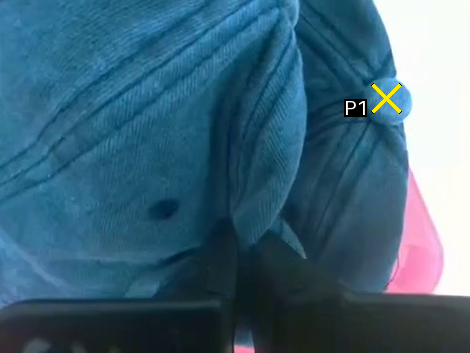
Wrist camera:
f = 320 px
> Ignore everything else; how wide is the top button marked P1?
0.6 inches
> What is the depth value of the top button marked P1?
4.3 inches
